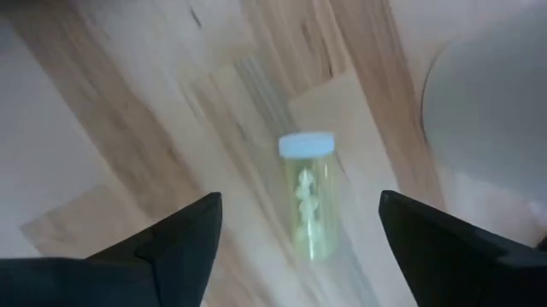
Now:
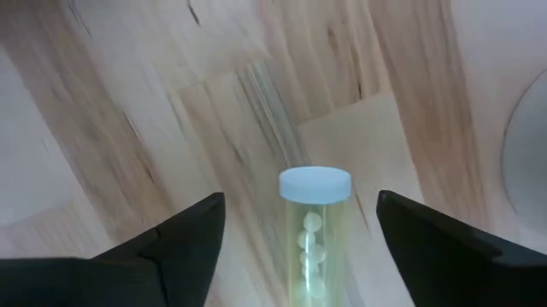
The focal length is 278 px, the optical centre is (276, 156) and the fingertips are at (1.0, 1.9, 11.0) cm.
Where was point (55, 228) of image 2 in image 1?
[94, 208]
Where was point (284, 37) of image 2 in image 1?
[269, 32]
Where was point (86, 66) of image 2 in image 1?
[108, 67]
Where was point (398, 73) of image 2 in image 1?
[357, 56]
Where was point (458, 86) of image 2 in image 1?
[400, 60]
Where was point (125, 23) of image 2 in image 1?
[139, 28]
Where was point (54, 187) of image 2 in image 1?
[88, 172]
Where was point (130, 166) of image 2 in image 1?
[154, 149]
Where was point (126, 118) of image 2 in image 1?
[147, 108]
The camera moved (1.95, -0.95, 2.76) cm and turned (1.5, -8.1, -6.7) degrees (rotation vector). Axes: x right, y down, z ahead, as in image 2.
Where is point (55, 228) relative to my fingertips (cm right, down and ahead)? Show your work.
Same point in image 1: (94, 208)
Lens distortion: small
Without the rotation = (94, 208) rotated by (-1.5, 8.1, 6.7) degrees = (140, 193)
Shift in x = 140 - 55 = 85 px
Pixels from centre = 140 - 276 = -136 px
Depth = (focal length * move right - pixels from centre * move ahead) / shift = (278 * 1.95 - (-136) * 2.76) / 85 = (542.1 - (-375.36)) / 85 = 917.46 / 85 = 10.8 cm
Right of the camera = (x - centre x) * depth / focal length = (55 - 276) * 10.8 / 278 = -8.6 cm
Down from the camera = (y - centre y) * depth / focal length = (228 - 156) * 10.8 / 278 = 2.8 cm
From the fingertips = (right, down, depth) - fingertips = (-8.6, 2.8, 10.8) - (1.0, 1.9, 11.0) = (-9.6, 0.9, -0.2) cm
Between the fingers? no
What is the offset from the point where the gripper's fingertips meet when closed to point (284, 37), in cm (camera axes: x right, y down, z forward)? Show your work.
Same point in image 1: (269, 32)
Lens distortion: small
Without the rotation = (269, 32) rotated by (-1.5, 8.1, 6.7) degrees = (322, 42)
Shift in x = 322 - 284 = 38 px
Pixels from centre = 322 - 276 = 46 px
Depth = (focal length * move right - pixels from centre * move ahead) / shift = (278 * 1.95 - 46 * 2.76) / 38 = (542.1 - 126.96) / 38 = 415.14 / 38 = 10.9 cm
Right of the camera = (x - centre x) * depth / focal length = (284 - 276) * 10.9 / 278 = 0.3 cm
Down from the camera = (y - centre y) * depth / focal length = (37 - 156) * 10.9 / 278 = -4.7 cm
From the fingertips = (right, down, depth) - fingertips = (0.3, -4.7, 10.9) - (1.0, 1.9, 11.0) = (-0.7, -6.6, -0.1) cm
Between the fingers? no
